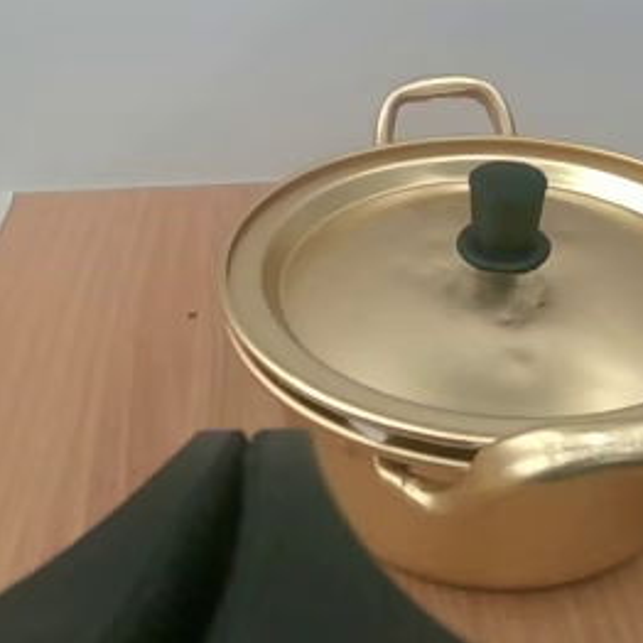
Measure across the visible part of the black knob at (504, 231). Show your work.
Real size ≈ 3.2 cm
Edge pixels: (504, 163), (504, 273)
Apparent size = 273 − 163 = 110 px
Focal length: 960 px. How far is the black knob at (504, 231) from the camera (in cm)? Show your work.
Depth = focal length × real size / apparent size = 960 × 3.2 / 110 = 27.9 cm
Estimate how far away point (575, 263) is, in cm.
28.6
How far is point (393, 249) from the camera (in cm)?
29.6
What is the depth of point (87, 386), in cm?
35.9
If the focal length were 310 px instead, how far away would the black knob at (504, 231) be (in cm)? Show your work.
Depth = focal length × real size / apparent size = 310 × 3.2 / 110 = 9.0 cm
